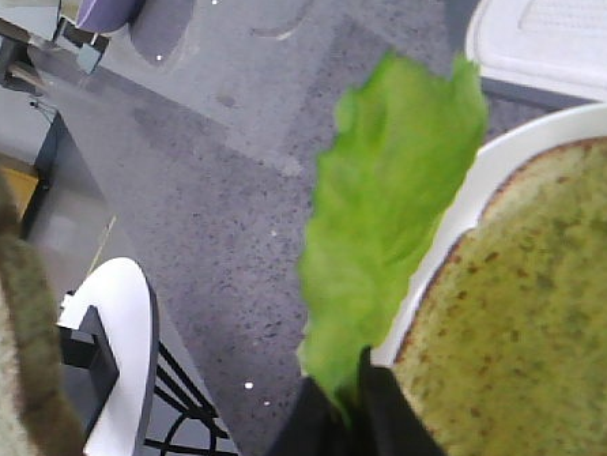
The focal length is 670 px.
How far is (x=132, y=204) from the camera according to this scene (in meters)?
0.623

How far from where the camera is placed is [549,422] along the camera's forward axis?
0.169 metres

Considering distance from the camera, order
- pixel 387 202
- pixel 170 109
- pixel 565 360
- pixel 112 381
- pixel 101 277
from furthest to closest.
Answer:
pixel 101 277 → pixel 112 381 → pixel 170 109 → pixel 565 360 → pixel 387 202

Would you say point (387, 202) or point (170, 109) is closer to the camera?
point (387, 202)

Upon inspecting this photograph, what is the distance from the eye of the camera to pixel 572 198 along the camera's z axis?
7.37 inches

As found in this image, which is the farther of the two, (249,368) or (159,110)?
(159,110)

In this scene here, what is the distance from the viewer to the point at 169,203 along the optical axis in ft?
1.777

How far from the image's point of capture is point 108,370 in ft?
2.989

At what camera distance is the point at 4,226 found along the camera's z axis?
0.628 feet

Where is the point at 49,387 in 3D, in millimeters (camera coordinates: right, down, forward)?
(-81, 51, 219)

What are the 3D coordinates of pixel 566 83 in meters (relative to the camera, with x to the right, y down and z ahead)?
(0.092, -0.050, 0.231)

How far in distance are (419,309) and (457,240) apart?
1.04 inches

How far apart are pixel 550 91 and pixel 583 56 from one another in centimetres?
1.5

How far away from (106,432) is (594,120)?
80.2cm

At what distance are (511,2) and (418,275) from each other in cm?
12.5

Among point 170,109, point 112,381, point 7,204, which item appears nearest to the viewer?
point 7,204

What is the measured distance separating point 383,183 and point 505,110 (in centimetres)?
16.3

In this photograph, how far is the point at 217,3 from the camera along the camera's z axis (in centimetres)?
62.9

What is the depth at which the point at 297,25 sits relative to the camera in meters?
0.457

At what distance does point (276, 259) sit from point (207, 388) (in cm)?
8.5

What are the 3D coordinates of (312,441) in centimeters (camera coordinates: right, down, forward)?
(0.1, 2.8, 8.8)

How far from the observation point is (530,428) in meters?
0.172

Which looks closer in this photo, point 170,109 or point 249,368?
point 249,368
